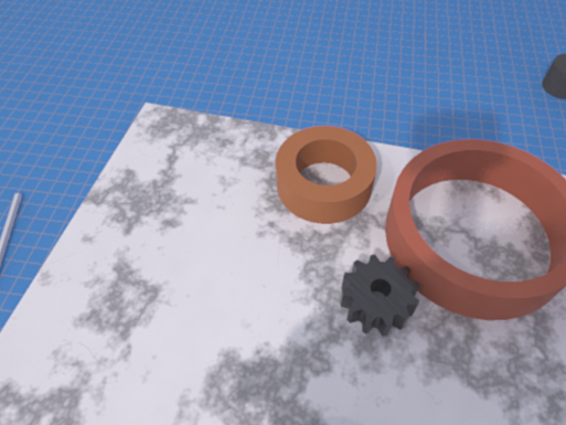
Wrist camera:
Along the camera's viewing axis, the point at (219, 414) is 18.4 cm out.
From where the picture was taken, the point at (29, 367) is about 19.9 cm away.
The gear at (383, 284) has a depth from the camera of 20.6 cm.
The direct distance between the gear at (383, 284) and the point at (219, 414) works out to 9.0 cm.
As far as I can tell, the point at (138, 124) is 28.4 cm from the camera.
For the point at (338, 67) versus the point at (370, 391), closer to the camera is the point at (370, 391).
The direct distance between the point at (338, 67) and the point at (62, 2) works out to 22.4 cm.
The point at (138, 124) and the point at (119, 290) are 11.3 cm apart.
